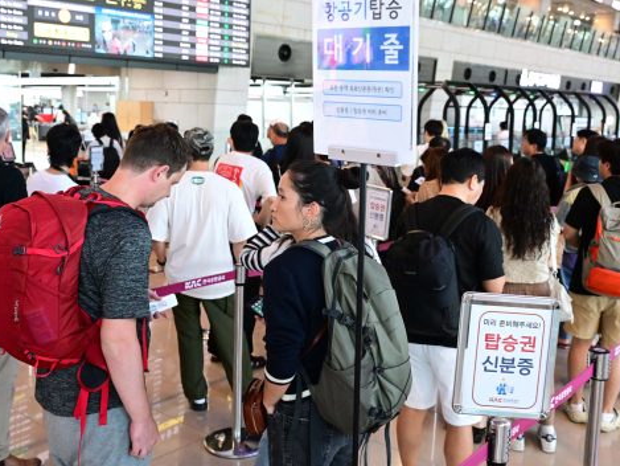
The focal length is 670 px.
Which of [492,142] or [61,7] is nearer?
[61,7]

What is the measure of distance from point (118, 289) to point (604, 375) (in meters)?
1.92

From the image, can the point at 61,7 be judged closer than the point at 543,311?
No

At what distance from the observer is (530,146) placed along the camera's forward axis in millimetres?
6547

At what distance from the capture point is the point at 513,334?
186 centimetres

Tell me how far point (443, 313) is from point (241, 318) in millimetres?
1323

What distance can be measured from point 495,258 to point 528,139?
3.91 metres

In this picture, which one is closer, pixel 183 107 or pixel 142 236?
pixel 142 236

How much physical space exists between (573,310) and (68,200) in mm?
3290

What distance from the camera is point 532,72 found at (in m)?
19.2

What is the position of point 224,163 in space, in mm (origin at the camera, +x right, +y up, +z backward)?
(-613, 496, -4830)

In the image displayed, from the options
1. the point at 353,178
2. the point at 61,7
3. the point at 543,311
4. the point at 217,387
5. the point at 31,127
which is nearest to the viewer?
the point at 543,311

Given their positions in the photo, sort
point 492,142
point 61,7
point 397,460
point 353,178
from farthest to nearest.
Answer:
1. point 492,142
2. point 61,7
3. point 397,460
4. point 353,178

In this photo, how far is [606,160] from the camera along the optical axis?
4162mm

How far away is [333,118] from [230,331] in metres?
2.44

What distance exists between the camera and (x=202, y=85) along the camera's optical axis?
10.3 meters

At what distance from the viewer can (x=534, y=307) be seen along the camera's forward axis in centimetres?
183

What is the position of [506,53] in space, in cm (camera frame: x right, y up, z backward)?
(531, 483, -1808)

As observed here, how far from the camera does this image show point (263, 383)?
88.2 inches

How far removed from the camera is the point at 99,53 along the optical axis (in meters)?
8.57

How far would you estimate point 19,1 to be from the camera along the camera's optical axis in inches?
307

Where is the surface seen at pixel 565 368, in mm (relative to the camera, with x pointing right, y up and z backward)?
(2052, -1090, -5380)

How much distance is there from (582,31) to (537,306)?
23121mm
